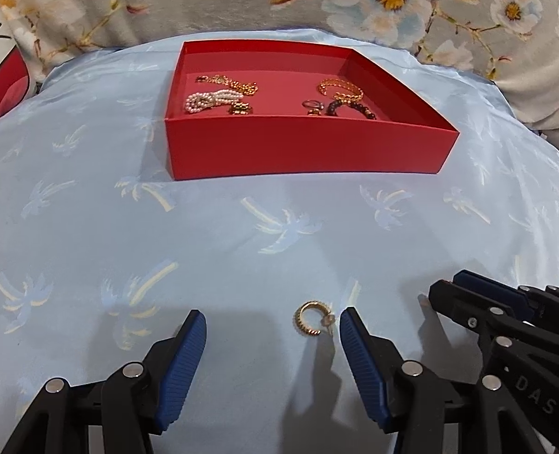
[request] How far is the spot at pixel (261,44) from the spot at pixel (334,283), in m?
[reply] roughly 0.334 m
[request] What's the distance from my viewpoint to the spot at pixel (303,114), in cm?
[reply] roughly 28.2 cm
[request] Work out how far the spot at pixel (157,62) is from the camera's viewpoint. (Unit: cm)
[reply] roughly 34.2 cm
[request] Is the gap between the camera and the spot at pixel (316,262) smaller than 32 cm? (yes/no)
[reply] yes
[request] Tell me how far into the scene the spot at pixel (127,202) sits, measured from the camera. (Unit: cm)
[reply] roughly 17.2 cm
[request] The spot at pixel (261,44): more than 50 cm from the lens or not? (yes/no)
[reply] no
